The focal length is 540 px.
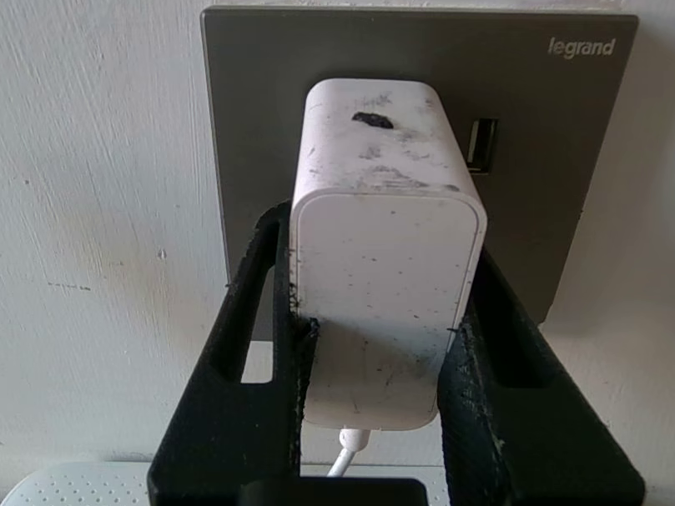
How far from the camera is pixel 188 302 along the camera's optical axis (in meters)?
0.174

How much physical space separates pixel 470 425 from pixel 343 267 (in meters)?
0.032

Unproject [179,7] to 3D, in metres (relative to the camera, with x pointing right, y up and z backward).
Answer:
(-0.037, 0.058, -0.125)

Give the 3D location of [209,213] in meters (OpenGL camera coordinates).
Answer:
(-0.037, 0.011, -0.155)

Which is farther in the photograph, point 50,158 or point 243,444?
point 50,158

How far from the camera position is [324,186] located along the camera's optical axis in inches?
3.28

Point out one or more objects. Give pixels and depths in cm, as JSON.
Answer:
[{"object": "dark grey wall socket", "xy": [530, 145], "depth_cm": 13.1}, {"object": "white adapter", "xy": [385, 254], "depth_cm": 8.9}]

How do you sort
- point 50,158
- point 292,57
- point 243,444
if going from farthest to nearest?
point 50,158
point 292,57
point 243,444

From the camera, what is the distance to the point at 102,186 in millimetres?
152

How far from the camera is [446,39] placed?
0.388 feet

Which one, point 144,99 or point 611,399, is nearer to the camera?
point 144,99

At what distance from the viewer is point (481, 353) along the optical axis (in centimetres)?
8.7

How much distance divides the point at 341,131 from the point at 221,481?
6.2cm

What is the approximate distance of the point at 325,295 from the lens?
0.307 ft

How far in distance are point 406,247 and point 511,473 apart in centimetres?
3.6

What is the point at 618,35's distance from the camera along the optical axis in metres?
0.118

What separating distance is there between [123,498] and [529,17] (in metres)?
0.200

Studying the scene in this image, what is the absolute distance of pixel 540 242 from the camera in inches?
5.77
